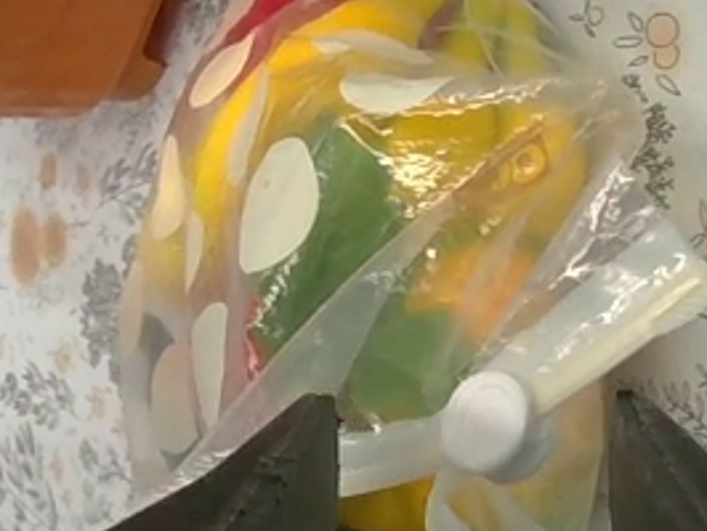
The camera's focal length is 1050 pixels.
Input: The spot at column 633, row 412 from the spot at column 647, row 155, distance? Use meters.
Output: About 0.174 m
Input: The spot at column 671, row 1 from the spot at column 586, row 35, distance? Use meters.
Output: About 0.031 m
Input: The spot at column 99, row 163 from the spot at column 86, row 187, distance? Use meters.
Output: About 0.021 m
